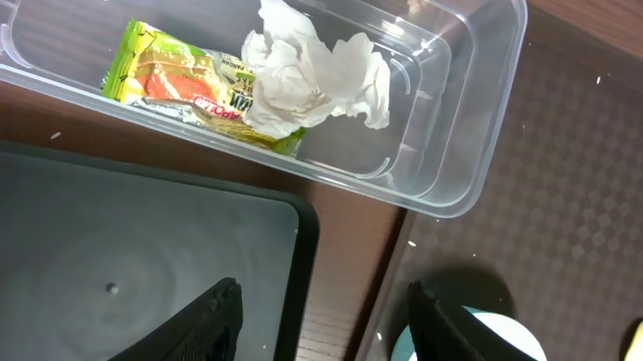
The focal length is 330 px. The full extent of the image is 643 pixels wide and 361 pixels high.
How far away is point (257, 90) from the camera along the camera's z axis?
195 millimetres

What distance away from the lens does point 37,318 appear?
0.225m

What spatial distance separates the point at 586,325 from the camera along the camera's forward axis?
299 millimetres

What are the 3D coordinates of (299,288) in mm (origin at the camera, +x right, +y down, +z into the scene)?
(-19, 84, 255)

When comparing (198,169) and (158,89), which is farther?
(198,169)

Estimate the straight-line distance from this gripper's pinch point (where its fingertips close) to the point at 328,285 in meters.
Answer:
0.173

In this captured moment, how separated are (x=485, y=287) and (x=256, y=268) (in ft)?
0.644

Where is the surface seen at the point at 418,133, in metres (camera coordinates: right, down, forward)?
(0.077, -0.039, 0.268)

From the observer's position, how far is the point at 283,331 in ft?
0.832

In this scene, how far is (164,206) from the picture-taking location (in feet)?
0.781

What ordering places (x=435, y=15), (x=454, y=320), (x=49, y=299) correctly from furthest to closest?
(x=435, y=15) → (x=49, y=299) → (x=454, y=320)

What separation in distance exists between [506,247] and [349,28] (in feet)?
0.751

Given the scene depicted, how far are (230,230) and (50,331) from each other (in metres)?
0.140

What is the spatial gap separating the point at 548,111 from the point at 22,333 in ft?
1.463

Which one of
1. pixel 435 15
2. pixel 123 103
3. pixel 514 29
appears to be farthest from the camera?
pixel 435 15

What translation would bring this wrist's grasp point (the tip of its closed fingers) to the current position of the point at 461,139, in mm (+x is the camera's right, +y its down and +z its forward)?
(80, -57, 92)

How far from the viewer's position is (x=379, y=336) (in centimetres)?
26.6

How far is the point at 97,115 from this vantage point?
0.231 meters

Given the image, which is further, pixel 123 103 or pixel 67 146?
pixel 67 146

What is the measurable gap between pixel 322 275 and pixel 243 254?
0.209 ft

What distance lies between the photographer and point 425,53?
0.879 feet

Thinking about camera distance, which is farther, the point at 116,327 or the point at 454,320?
the point at 116,327

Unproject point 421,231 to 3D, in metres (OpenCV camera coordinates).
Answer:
(0.081, 0.041, 0.271)

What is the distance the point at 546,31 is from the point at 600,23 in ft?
0.206

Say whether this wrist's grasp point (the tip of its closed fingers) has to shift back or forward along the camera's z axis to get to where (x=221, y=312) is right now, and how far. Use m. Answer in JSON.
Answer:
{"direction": "back", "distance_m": 0.018}

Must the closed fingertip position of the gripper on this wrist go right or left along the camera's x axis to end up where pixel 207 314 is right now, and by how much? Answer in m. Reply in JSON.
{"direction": "left", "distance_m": 0.024}

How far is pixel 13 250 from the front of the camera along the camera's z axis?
0.728 feet
